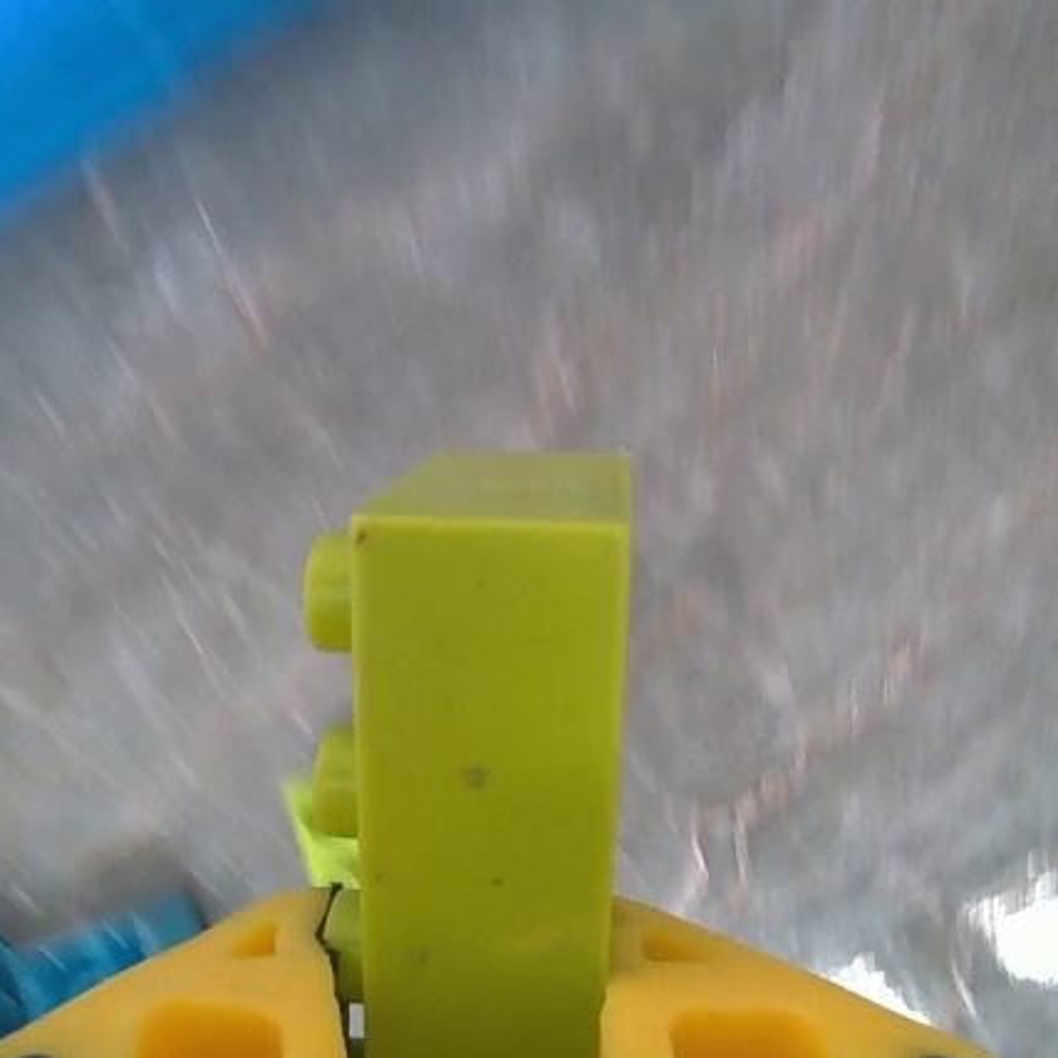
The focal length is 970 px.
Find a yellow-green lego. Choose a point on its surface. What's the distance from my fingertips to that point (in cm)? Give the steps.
Where the fingertips would meet: at (484, 950), depth ≈ 9.3 cm
Yellow-green lego: at (474, 593), depth ≈ 6.3 cm
Ahead = object depth − fingertip depth = 6.3 − 9.3 = -3.0 cm
Right of the fingertips ≈ -0.1 cm
Down from the fingertips ≈ -3.5 cm
Straight-line distance = √(ahead² + right² + down²) = √((-3.0)² + (-0.1)² + (-3.5)²) = 4.6 cm
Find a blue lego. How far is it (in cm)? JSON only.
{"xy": [65, 965], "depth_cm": 20.4}
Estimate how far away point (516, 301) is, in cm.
20.9
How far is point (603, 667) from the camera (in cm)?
6.4
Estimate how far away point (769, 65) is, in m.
0.199
